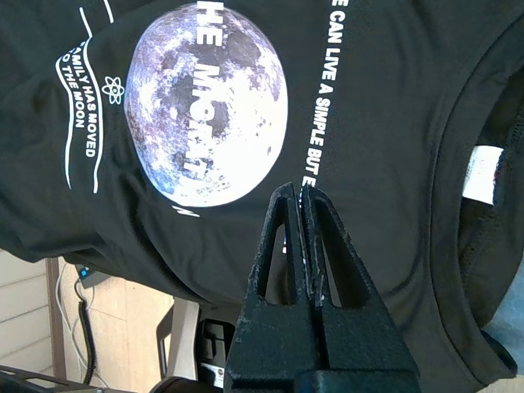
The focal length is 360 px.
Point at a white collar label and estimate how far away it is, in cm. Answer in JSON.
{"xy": [483, 174], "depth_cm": 17.1}
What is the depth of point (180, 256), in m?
0.292
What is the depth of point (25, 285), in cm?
128.7
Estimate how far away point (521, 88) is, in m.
0.165
